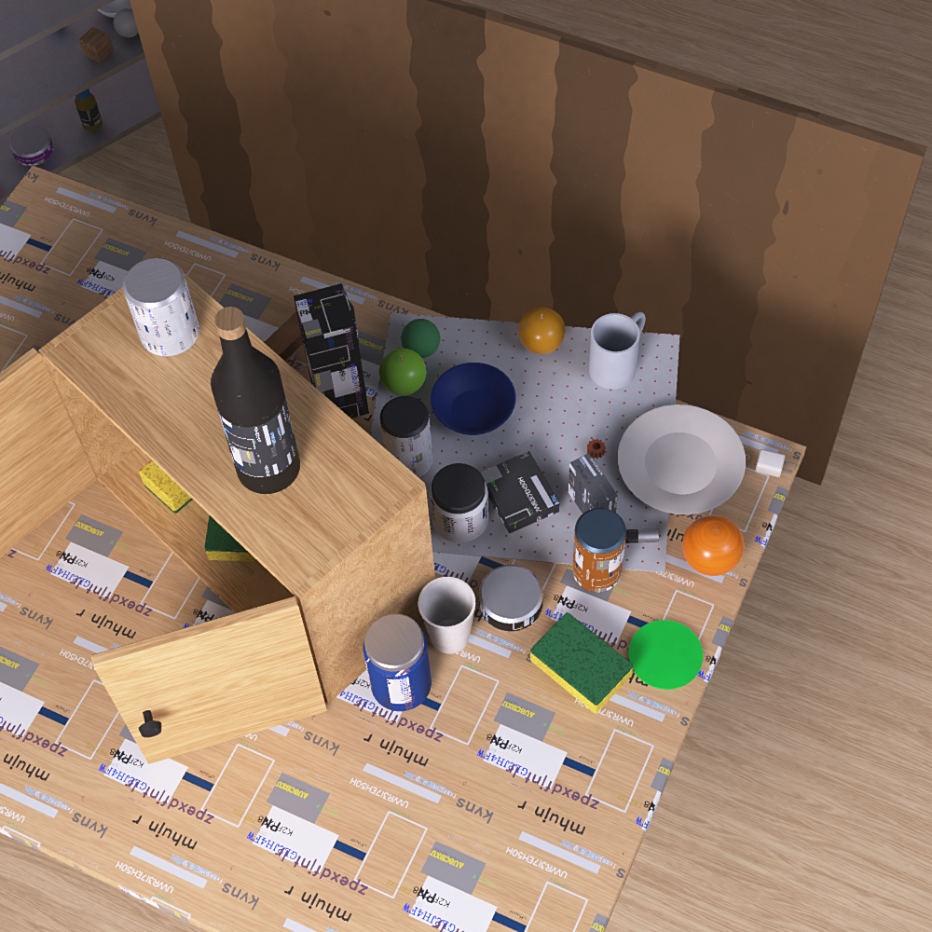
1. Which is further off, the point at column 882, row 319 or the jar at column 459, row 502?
point at column 882, row 319
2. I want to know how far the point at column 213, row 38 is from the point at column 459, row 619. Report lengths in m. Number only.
1.12
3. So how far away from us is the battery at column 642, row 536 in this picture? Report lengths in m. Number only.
2.24
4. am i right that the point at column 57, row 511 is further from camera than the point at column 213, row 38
No.
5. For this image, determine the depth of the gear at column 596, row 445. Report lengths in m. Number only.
2.32
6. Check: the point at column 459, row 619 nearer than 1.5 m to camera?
No.
